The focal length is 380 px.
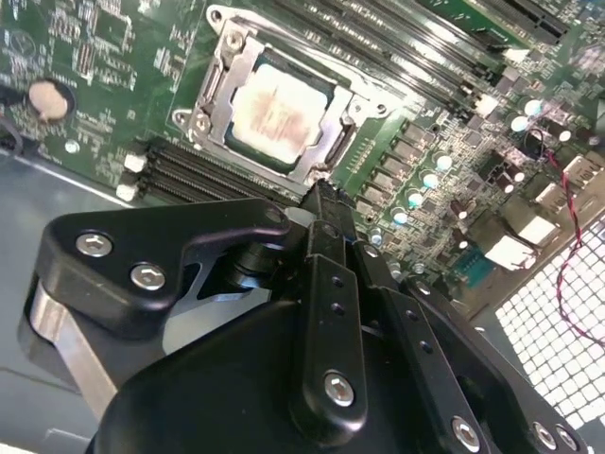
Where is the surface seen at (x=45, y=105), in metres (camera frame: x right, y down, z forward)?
(-0.137, -0.065, 0.200)

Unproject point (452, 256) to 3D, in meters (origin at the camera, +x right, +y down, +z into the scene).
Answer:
(0.100, 0.021, 0.247)

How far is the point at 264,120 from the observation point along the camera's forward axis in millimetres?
197

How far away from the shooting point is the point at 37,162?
0.720 feet

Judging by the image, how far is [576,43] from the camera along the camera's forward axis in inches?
7.01

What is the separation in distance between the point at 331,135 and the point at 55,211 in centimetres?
15.5

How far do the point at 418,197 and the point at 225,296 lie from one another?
0.479 feet

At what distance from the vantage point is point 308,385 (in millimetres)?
60

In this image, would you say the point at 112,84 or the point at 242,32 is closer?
the point at 242,32

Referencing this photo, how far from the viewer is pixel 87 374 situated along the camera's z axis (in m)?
0.065

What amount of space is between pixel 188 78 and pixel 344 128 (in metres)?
0.086

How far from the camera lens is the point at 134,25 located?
0.182m

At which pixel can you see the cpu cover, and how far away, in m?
(228, 90), 0.190 m

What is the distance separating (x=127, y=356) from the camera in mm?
65

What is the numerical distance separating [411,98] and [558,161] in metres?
0.085

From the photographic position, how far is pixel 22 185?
204 mm

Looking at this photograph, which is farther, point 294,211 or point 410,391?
point 294,211

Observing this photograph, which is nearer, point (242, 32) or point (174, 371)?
point (174, 371)
